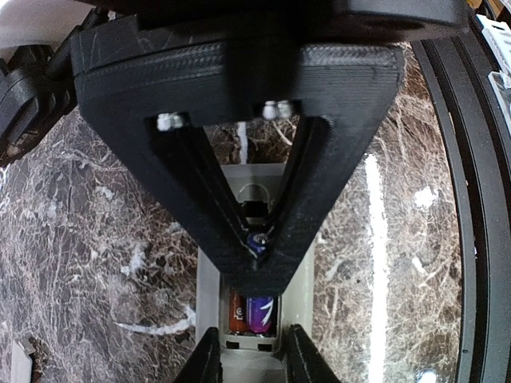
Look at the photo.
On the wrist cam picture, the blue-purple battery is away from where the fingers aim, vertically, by 1.1 centimetres up.
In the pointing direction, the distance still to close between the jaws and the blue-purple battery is 0.6 centimetres.
